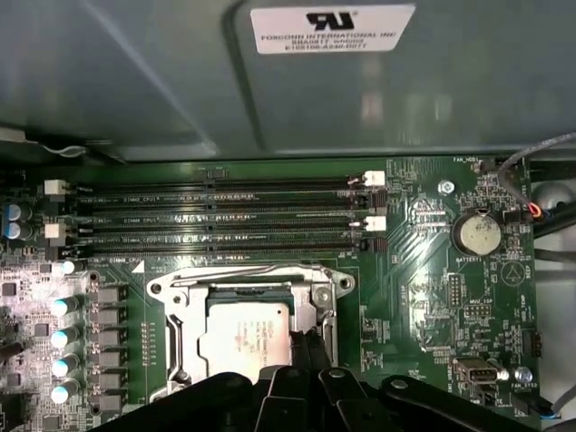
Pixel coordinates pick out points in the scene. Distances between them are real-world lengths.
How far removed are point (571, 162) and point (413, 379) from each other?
16.6cm

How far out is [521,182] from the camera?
18.1 cm

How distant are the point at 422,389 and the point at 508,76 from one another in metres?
0.09

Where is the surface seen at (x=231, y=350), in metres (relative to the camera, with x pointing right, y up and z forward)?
(-0.027, -0.064, 0.169)

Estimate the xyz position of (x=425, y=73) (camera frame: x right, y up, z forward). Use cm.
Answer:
(3.5, 3.6, 9.2)

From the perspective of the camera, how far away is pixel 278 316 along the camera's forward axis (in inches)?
6.66

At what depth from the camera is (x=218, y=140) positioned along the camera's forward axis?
0.15 m

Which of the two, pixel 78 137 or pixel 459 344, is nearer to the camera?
pixel 78 137

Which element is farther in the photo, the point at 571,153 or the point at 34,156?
the point at 571,153

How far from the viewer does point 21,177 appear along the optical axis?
0.594 ft

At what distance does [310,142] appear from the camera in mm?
160

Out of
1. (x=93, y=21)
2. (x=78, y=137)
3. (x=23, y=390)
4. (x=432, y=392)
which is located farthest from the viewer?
(x=23, y=390)

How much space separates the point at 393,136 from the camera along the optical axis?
0.15 meters

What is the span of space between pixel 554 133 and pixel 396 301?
0.334ft

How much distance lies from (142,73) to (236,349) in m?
0.13

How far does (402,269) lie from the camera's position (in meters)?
0.18

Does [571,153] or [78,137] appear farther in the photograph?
[571,153]

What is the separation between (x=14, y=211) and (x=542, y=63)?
214 mm

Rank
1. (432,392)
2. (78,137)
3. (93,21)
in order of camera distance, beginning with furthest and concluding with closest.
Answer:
(78,137) > (432,392) > (93,21)

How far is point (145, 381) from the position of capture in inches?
6.90

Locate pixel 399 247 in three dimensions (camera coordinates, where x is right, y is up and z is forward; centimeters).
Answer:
(5.6, -1.6, 17.9)

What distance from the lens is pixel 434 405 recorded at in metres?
0.10
